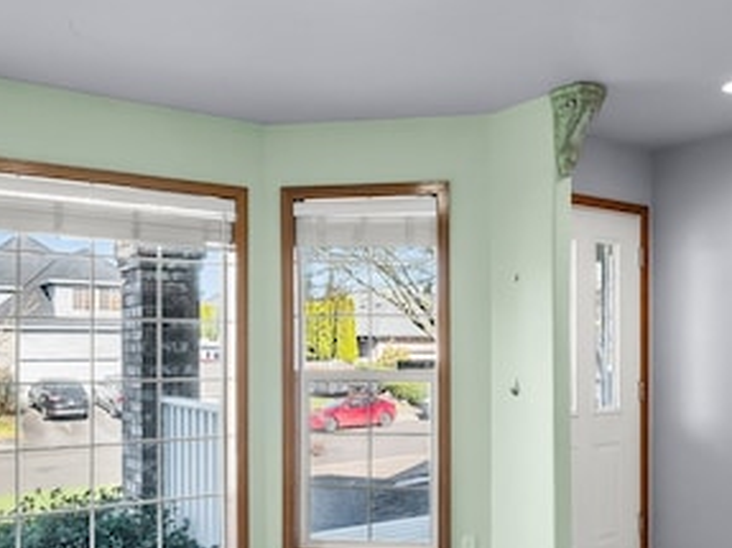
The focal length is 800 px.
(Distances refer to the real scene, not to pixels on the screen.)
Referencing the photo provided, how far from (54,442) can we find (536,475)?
2.26 metres

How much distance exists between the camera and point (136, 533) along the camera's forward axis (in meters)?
3.87

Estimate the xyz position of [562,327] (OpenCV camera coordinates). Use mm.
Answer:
(923, 260, 3763)

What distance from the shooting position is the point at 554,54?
3.28 m

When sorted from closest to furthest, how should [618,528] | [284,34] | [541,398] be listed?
[284,34]
[541,398]
[618,528]

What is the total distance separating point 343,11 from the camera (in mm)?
2814

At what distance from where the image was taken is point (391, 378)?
162 inches

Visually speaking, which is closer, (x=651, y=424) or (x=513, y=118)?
(x=513, y=118)

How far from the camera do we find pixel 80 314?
3.70 meters

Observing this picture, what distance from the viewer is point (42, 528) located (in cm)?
363

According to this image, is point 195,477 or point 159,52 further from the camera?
point 195,477

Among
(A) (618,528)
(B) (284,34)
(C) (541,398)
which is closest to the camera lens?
(B) (284,34)

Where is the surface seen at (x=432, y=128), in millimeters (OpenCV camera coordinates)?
(335, -728, 4134)

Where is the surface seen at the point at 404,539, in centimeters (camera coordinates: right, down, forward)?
(20, 140, 410)

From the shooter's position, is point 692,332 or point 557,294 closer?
point 557,294

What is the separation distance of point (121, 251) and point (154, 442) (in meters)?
0.95

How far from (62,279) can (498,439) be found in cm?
223

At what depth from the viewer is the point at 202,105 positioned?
3.87m

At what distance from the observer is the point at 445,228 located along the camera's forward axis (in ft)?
13.5

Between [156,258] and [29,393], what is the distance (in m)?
0.87

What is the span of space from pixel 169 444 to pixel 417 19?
239cm

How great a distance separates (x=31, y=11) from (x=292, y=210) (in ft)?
5.43

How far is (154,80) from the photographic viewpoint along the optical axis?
351cm
